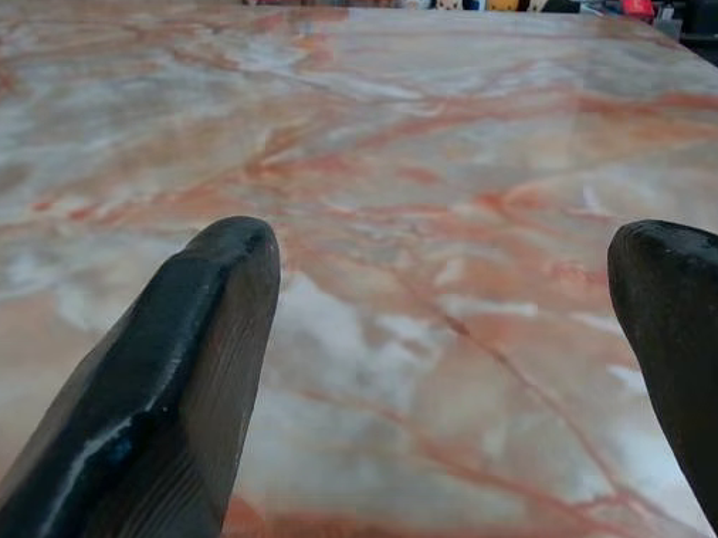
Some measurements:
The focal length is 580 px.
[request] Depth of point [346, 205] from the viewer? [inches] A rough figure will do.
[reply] Its depth is about 12 inches.
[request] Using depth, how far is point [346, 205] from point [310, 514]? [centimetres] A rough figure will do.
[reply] About 17 centimetres, straight-line.
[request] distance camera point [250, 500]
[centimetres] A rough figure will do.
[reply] About 15 centimetres.
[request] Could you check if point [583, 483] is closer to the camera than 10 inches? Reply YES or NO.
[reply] YES
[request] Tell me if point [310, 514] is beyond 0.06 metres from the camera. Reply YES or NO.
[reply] YES
